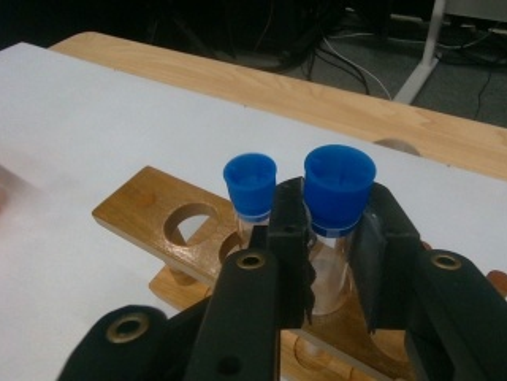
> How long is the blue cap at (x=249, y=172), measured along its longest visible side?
0.7 in.
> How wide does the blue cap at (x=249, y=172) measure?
0.5 in.
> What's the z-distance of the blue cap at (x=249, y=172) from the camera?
3.6 in.
